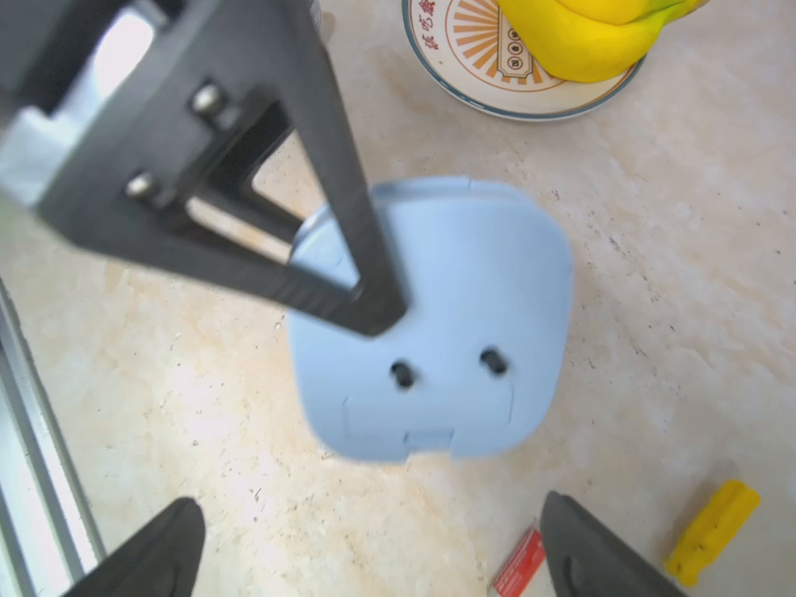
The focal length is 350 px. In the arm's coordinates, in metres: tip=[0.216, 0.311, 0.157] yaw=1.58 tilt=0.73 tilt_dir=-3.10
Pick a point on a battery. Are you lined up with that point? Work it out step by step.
Battery: at (520, 562)
Where the gripper would land, going straight down: (381, 443)
Gap right in the image ≈ 0.081 m
Gap up in the image ≈ -0.060 m
Image right, in the arm's axes = (cos(yaw), sin(yaw)) = (cos(1.58), sin(1.58)) = (-0.009, 1.000)
Image up, in the arm's axes = (-sin(yaw), cos(yaw)) = (-1.000, -0.009)
Move = gap right · image right + gap up · image up = 0.081 · (-0.009, 1.000) + (-0.060) · (-1.000, -0.009) = (0.059, 0.082) m
New position = tip + move = (0.216, 0.311) + (0.059, 0.082) = (0.275, 0.393) m
Length of the move = √(0.059² + 0.082²) = 0.101 m
Lined up (within 0.02 m)? 0.101 ≥ 0.02, so no
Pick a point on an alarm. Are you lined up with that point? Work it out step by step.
Alarm: at (465, 293)
Where the gripper would land, going straight down: (381, 443)
Gap right in the image ≈ 0.024 m
Gap up in the image ≈ 0.052 m
Image right, in the arm's axes = (cos(yaw), sin(yaw)) = (cos(1.58), sin(1.58)) = (-0.009, 1.000)
Image up, in the arm's axes = (-sin(yaw), cos(yaw)) = (-1.000, -0.009)
Move = gap right · image right + gap up · image up = 0.024 · (-0.009, 1.000) + 0.052 · (-1.000, -0.009) = (-0.052, 0.024) m
New position = tip + move = (0.216, 0.311) + (-0.052, 0.024) = (0.164, 0.335) m
Length of the move = √((-0.052)² + 0.024²) = 0.057 m
Lined up (within 0.02 m)? 0.057 ≥ 0.02, so no
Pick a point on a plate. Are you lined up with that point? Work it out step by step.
Plate: at (419, 44)
Where the gripper would land, going straight down: (381, 443)
Gap right in the image ≈ 0.030 m
Gap up in the image ≈ 0.277 m
Image right, in the arm's axes = (cos(yaw), sin(yaw)) = (cos(1.58), sin(1.58)) = (-0.009, 1.000)
Image up, in the arm's axes = (-sin(yaw), cos(yaw)) = (-1.000, -0.009)
Move = gap right · image right + gap up · image up = 0.030 · (-0.009, 1.000) + 0.277 · (-1.000, -0.009) = (-0.277, 0.028) m
New position = tip + move = (0.216, 0.311) + (-0.277, 0.028) = (-0.061, 0.339) m
Length of the move = √((-0.277)² + 0.028²) = 0.278 m
Lined up (within 0.02 m)? 0.278 ≥ 0.02, so no
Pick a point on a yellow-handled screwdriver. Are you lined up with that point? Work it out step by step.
Yellow-handled screwdriver: at (712, 534)
Where the gripper would land, going straight down: (381, 443)
Gap right in the image ≈ 0.195 m
Gap up in the image ≈ -0.044 m
Image right, in the arm's axes = (cos(yaw), sin(yaw)) = (cos(1.58), sin(1.58)) = (-0.009, 1.000)
Image up, in the arm's axes = (-sin(yaw), cos(yaw)) = (-1.000, -0.009)
Move = gap right · image right + gap up · image up = 0.195 · (-0.009, 1.000) + (-0.044) · (-1.000, -0.009) = (0.042, 0.195) m
New position = tip + move = (0.216, 0.311) + (0.042, 0.195) = (0.258, 0.506) m
Length of the move = √(0.042² + 0.195²) = 0.199 m
Lined up (within 0.02 m)? 0.199 ≥ 0.02, so no
